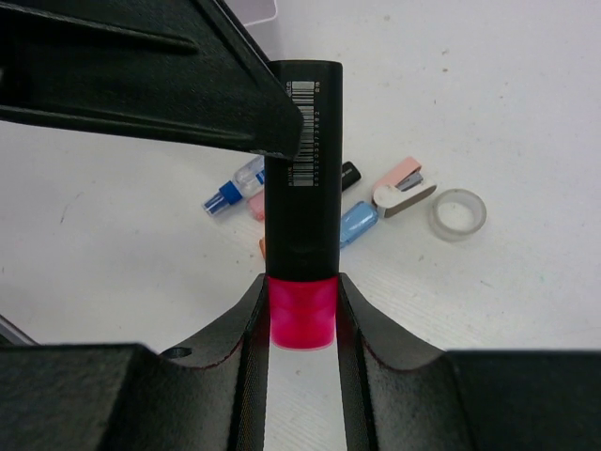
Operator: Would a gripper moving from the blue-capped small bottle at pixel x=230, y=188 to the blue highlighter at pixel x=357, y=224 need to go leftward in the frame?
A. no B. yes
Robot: A. no
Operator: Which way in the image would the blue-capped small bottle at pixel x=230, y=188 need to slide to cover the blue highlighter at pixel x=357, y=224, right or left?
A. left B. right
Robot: B. right
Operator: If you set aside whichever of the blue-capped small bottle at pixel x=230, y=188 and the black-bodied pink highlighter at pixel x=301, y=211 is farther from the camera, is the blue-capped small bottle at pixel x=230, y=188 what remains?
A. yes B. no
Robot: B. no
